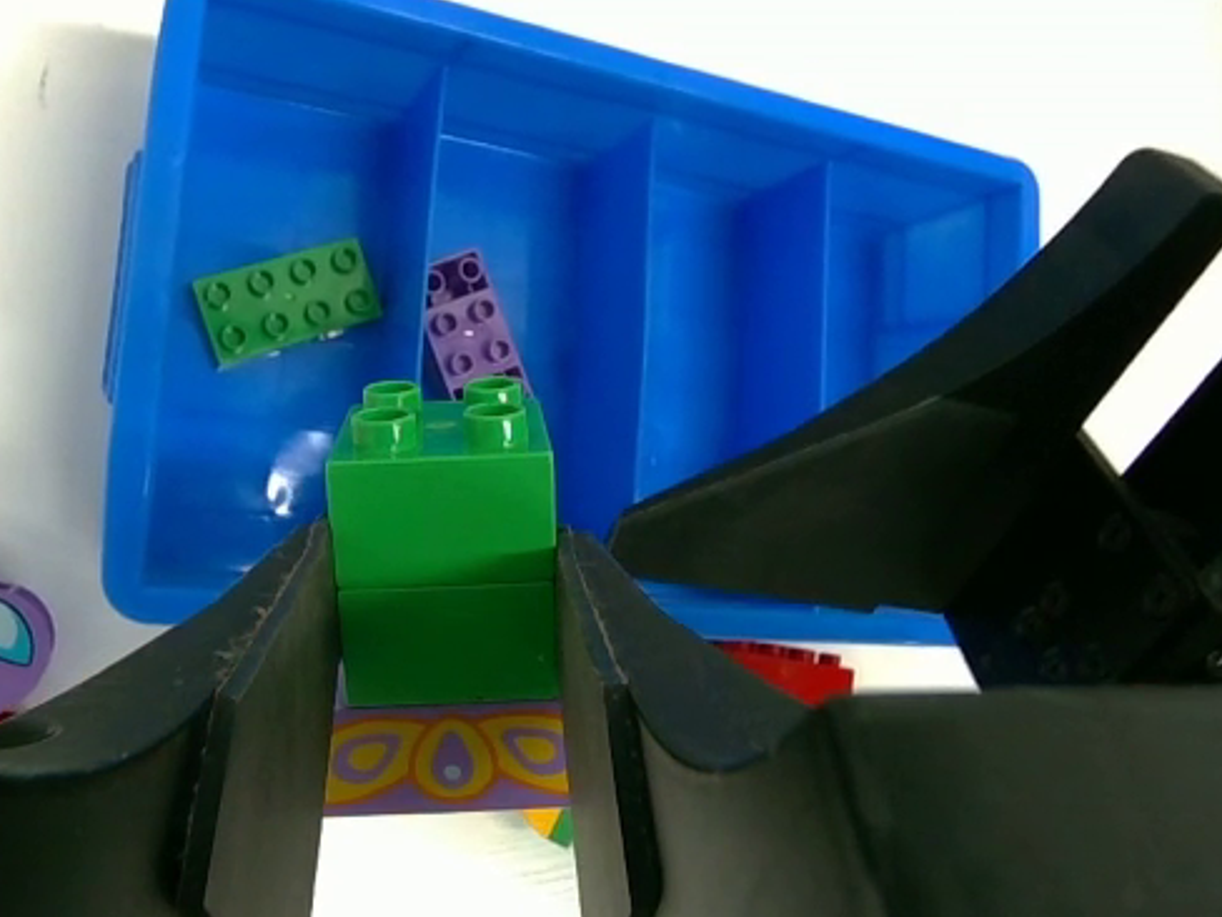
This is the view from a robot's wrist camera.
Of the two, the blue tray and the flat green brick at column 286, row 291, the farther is the flat green brick.
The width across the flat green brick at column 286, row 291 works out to 0.03 m.
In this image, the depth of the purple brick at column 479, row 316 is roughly 0.37 m.
